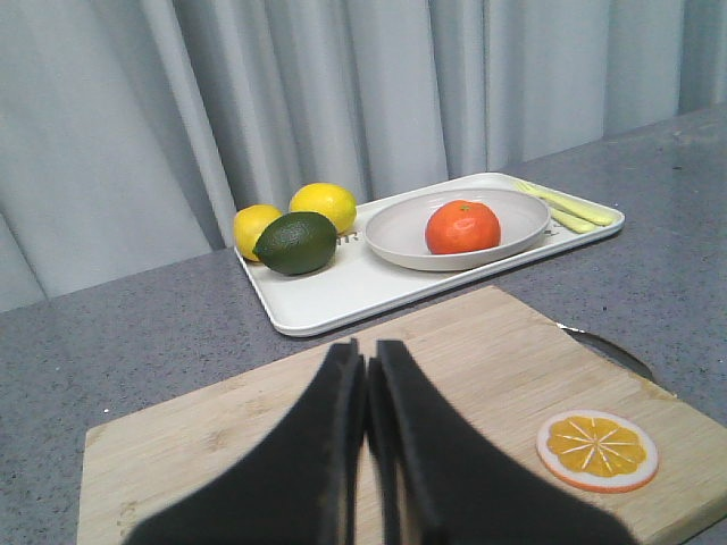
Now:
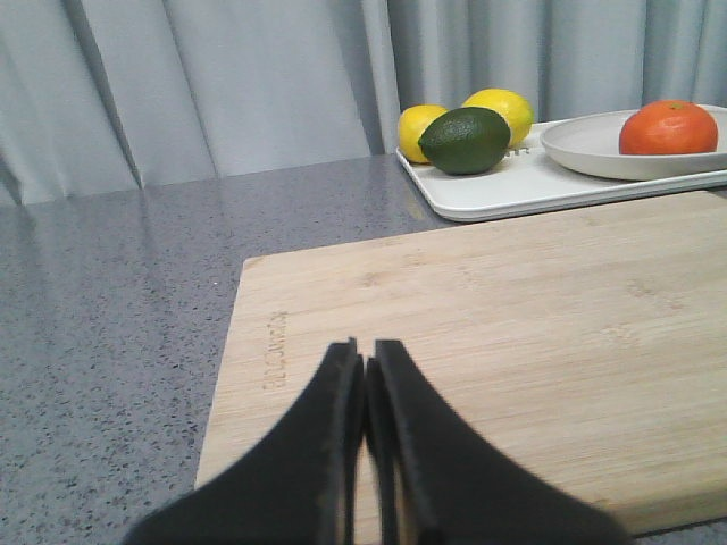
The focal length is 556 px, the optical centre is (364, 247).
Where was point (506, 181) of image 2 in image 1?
[338, 280]
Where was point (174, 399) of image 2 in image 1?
out of view
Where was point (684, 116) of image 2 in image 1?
[471, 217]
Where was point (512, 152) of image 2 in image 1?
[343, 239]
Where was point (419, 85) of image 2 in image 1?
[250, 180]
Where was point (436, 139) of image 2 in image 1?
[269, 247]
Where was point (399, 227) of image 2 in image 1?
[243, 351]
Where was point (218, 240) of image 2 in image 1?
[55, 394]
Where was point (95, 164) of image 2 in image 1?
out of view
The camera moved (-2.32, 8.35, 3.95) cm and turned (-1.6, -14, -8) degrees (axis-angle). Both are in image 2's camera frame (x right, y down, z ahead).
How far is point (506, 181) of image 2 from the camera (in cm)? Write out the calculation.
Match in image 1: (338, 280)
Lens distortion: small
Corrected for the turn = (338, 280) rotated by (1.6, 14, 8) degrees = (471, 270)
Disparity in y = 270 - 181 = 89 px
Pixels from centre = 270 - 247 = 23 px
Depth = (focal length · move down - pixels from centre · move ahead) / disparity = (556 · 8.35 - 23 · 3.95) / 89 = (4642.6 - 90.85) / 89 = 4551.75 / 89 = 51.1 cm
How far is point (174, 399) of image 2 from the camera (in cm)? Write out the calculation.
Match in image 1: out of view, so can't triangulate
Depth ≈ 26.6 cm
